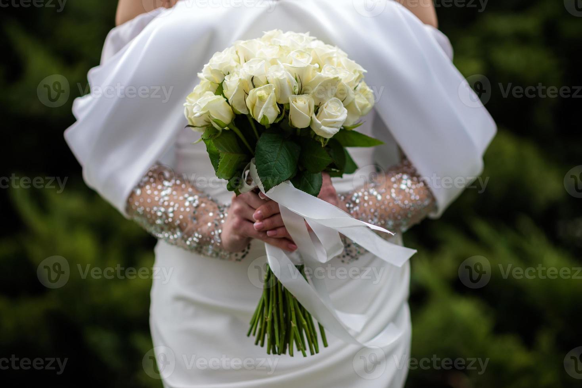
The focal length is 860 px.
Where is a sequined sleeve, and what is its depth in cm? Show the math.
Pixel: (179, 213)
Edge pixels: (137, 185), (243, 257)
Apparent size = sqrt((243 - 137)^2 + (257 - 185)^2) = 128 px
Actual size ≈ 19.2 cm
Depth = focal length * actual size / apparent size = 860 * 19.2 / 128 = 129.0 cm
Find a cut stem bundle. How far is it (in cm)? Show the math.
Pixel: (284, 320)
Edge pixels: (267, 266), (304, 355)
Apparent size = sqrt((304 - 267)^2 + (355 - 266)^2) = 96 px
Actual size ≈ 13.8 cm
Depth = focal length * actual size / apparent size = 860 * 13.8 / 96 = 123.6 cm
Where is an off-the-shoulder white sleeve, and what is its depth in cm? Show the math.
Pixel: (134, 103)
Edge pixels: (96, 190), (169, 10)
Apparent size = sqrt((169 - 96)^2 + (190 - 10)^2) = 194 px
Actual size ≈ 29.5 cm
Depth = focal length * actual size / apparent size = 860 * 29.5 / 194 = 130.8 cm
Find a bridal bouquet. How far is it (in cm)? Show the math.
Pixel: (280, 141)
Edge pixels: (280, 32), (284, 352)
Apparent size = sqrt((284 - 280)^2 + (352 - 32)^2) = 320 px
Actual size ≈ 41.2 cm
Depth = focal length * actual size / apparent size = 860 * 41.2 / 320 = 110.7 cm
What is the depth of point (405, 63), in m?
1.293
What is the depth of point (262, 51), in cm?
109.0
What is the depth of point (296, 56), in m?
1.076
